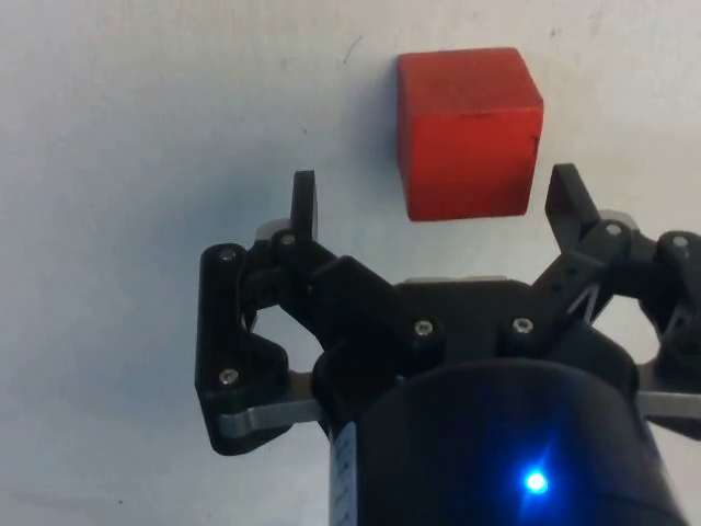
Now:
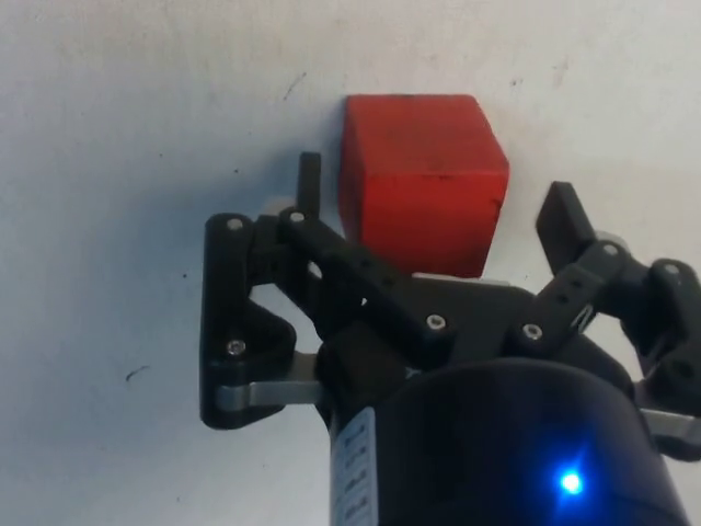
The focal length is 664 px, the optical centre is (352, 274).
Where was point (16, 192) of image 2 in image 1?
[126, 156]
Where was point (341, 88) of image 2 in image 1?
[394, 48]
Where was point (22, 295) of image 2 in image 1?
[132, 250]
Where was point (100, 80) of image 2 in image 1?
[190, 54]
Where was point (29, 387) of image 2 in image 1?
[138, 335]
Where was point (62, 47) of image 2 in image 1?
[159, 27]
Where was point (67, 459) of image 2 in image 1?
[171, 405]
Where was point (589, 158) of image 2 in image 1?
[633, 103]
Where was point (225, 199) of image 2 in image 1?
[297, 157]
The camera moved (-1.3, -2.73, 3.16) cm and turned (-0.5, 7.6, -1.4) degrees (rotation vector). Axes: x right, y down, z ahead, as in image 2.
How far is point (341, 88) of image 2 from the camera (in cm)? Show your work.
Same point in image 1: (394, 48)
Lens distortion: small
Without the rotation = (394, 48) rotated by (0.5, -7.6, 1.4) degrees = (311, 42)
Disparity in y = 42 - 88 = -46 px
Pixels from centre = 42 - 274 = -232 px
Depth = (focal length × move down - pixels from centre × move ahead) / disparity = (664 × (-2.73) - (-232) × 3.16) / (-46) = (-1812.72 - (-733.12)) / (-46) = -1079.6 / (-46) = 23.5 cm
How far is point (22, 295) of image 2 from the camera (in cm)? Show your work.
Same point in image 1: (132, 250)
Lens distortion: small
Without the rotation = (132, 250) rotated by (0.5, -7.6, 1.4) degrees = (30, 236)
Disparity in y = 236 - 295 = -59 px
Pixels from centre = 236 - 274 = -38 px
Depth = (focal length × move down - pixels from centre × move ahead) / disparity = (664 × (-2.73) - (-38) × 3.16) / (-59) = (-1812.72 - (-120.08)) / (-59) = -1692.64 / (-59) = 28.7 cm
